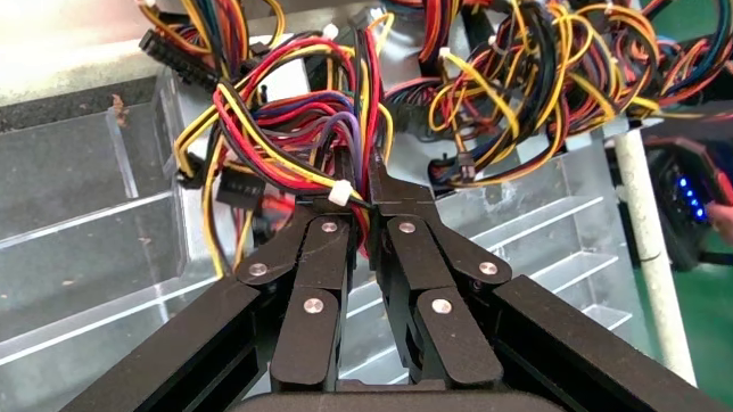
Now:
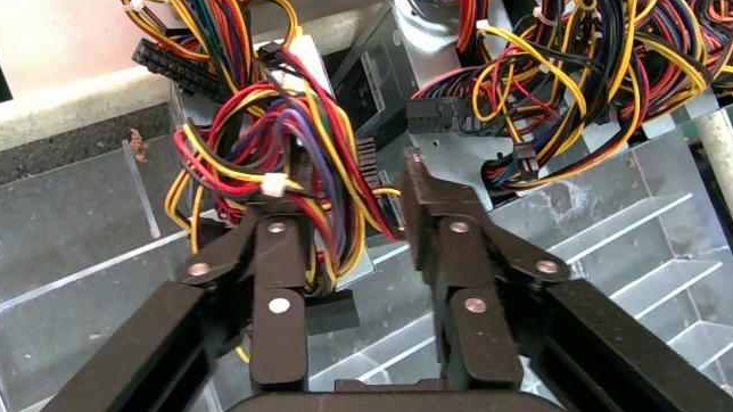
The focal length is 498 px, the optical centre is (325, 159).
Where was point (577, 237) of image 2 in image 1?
[504, 226]
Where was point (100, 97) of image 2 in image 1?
[93, 66]
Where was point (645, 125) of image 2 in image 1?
[568, 140]
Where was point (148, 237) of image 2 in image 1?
[123, 196]
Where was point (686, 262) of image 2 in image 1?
[591, 254]
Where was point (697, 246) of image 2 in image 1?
[601, 241]
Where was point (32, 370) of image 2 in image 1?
[7, 309]
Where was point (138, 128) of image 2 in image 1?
[119, 94]
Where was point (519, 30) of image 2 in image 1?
[475, 53]
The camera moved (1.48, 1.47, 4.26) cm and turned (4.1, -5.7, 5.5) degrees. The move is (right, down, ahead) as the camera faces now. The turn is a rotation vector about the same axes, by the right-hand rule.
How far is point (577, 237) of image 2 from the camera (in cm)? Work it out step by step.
Same point in image 1: (504, 226)
Lens distortion: small
Without the rotation = (504, 226) rotated by (-4.1, 5.7, -5.5) degrees = (572, 245)
Disparity in y = 245 − 237 = 8 px, too small to triangulate
Estimated depth ≈ 50.4 cm
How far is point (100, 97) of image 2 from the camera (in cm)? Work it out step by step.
Same point in image 1: (93, 66)
Lens distortion: small
Without the rotation = (93, 66) rotated by (-4.1, 5.7, -5.5) degrees = (147, 125)
Disparity in x = 147 − 100 = 47 px
Pixels from centre = 147 − 325 = -178 px
Depth = (focal length × move right − pixels from centre × move ahead) / disparity = (498 × 1.48 − (-178) × 4.26) / 47 = (737.04 − (-758.28)) / 47 = 1495.32 / 47 = 31.8 cm
